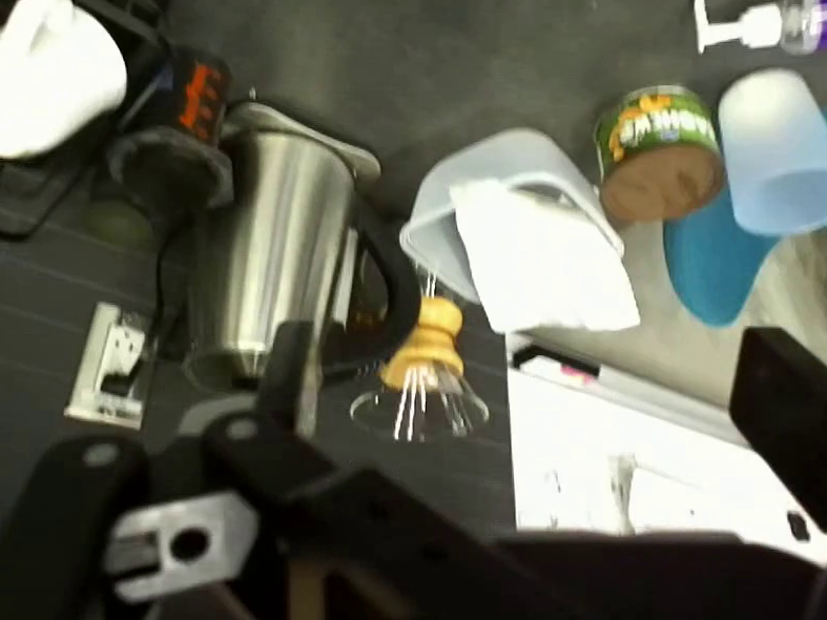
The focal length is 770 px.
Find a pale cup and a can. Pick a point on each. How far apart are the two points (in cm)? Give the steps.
Pale cup: pixel (783, 150), depth ≈ 62.1 cm
Can: pixel (662, 124), depth ≈ 66.2 cm
Offset across the image ≈ 8.8 cm
Depth offset = 66.2 - 62.1 = 4.1 cm
Straight-line distance = sqrt(offset across the image^2 + depth offset^2) = sqrt(8.8^2 + 4.1^2) = 9.7 cm
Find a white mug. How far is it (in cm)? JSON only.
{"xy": [37, 88], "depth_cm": 58.1}
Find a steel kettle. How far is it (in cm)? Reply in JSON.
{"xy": [285, 225], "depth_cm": 71.3}
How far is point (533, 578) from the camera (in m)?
0.077
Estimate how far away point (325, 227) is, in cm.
73.9
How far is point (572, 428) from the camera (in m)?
1.272
